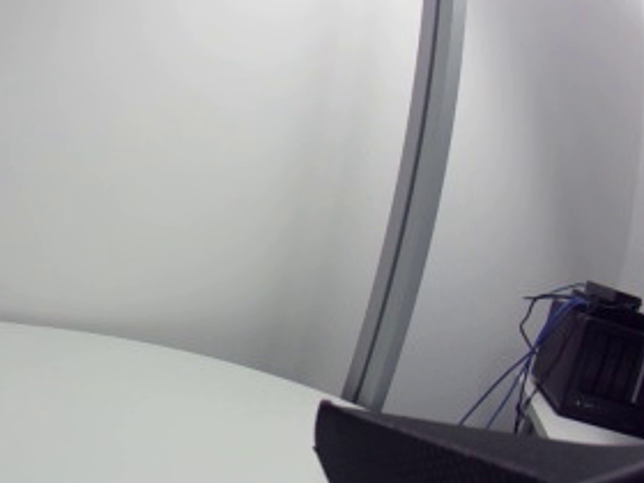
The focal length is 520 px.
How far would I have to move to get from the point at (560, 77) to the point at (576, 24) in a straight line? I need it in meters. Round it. About 0.22 m
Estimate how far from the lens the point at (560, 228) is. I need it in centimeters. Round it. About 136 cm
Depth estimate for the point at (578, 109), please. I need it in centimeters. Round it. About 136 cm
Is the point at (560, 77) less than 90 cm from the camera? Nope
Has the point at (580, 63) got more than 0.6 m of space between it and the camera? Yep
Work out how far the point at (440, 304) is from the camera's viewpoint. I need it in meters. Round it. About 1.14 m
